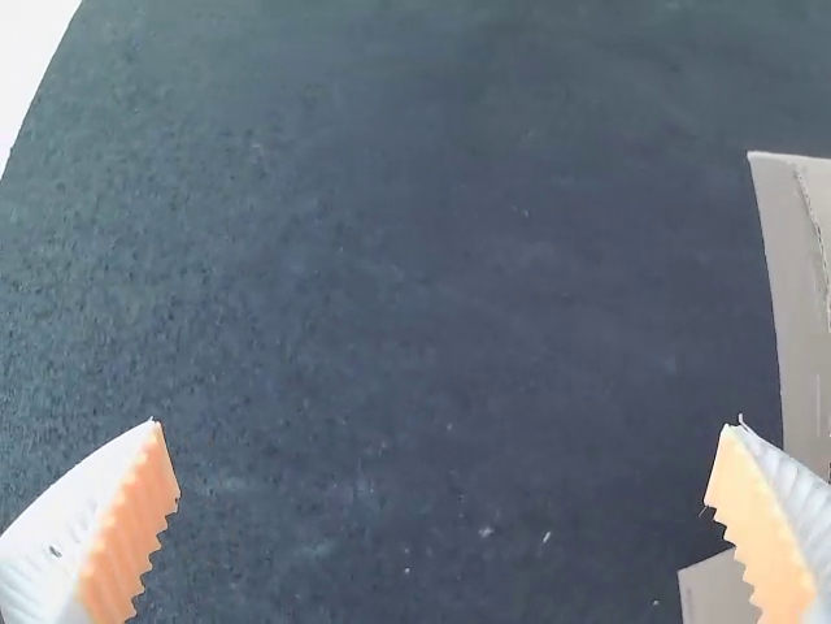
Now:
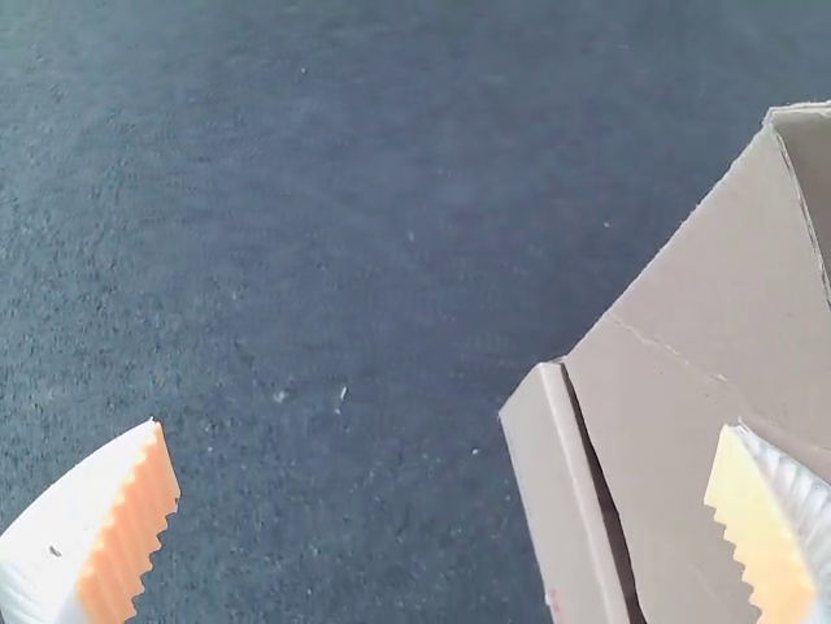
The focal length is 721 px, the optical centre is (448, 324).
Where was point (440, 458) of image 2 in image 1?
[626, 605]
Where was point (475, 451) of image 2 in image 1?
[656, 602]
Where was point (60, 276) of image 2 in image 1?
[254, 366]
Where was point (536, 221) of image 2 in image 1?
[732, 399]
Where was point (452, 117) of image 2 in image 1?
[667, 288]
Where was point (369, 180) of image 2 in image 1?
[590, 337]
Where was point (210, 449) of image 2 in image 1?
[407, 570]
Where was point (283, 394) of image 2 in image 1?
[489, 530]
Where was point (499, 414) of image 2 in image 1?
[678, 573]
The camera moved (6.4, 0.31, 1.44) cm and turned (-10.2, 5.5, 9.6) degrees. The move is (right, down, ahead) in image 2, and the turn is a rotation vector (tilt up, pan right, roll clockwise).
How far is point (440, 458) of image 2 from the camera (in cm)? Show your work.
Match in image 1: (626, 605)
Lens distortion: too large to triangulate
Estimated depth ~ 27.5 cm
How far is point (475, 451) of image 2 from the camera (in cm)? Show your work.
Match in image 1: (656, 602)
Lens distortion: too large to triangulate
Estimated depth ~ 27.7 cm
